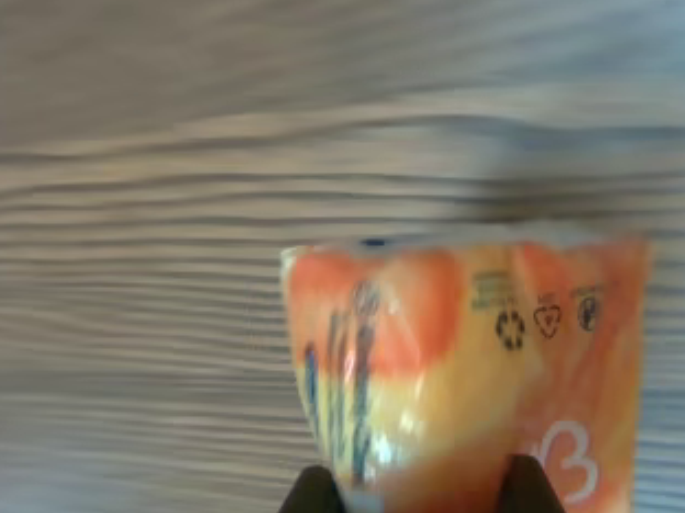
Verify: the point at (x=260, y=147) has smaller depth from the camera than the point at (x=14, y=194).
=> yes
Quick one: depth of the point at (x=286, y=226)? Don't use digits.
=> twenty centimetres
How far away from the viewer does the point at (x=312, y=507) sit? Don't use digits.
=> eight centimetres
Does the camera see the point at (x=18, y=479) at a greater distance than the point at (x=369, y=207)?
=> yes
